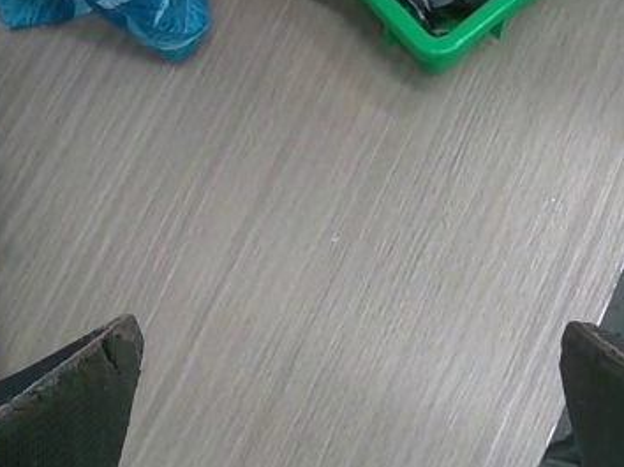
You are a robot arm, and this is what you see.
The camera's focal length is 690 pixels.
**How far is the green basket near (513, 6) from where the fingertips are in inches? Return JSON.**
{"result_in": 12.8}

